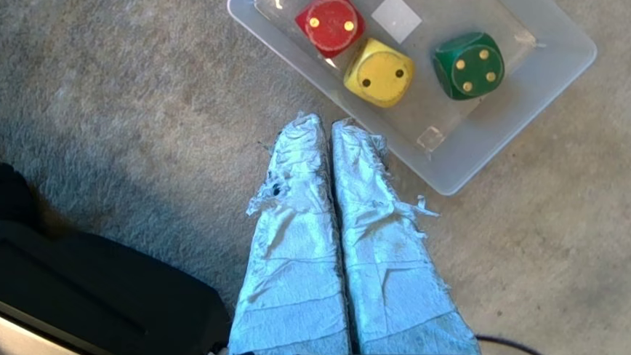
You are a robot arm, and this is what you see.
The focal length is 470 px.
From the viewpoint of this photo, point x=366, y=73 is sixteen inches away.
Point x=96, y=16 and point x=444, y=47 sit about thirteen inches from each other.
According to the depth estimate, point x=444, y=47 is seventeen inches from the camera.
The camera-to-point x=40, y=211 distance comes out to twenty inches.
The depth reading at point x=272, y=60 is eighteen inches.
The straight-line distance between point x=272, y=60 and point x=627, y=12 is thirteen inches.
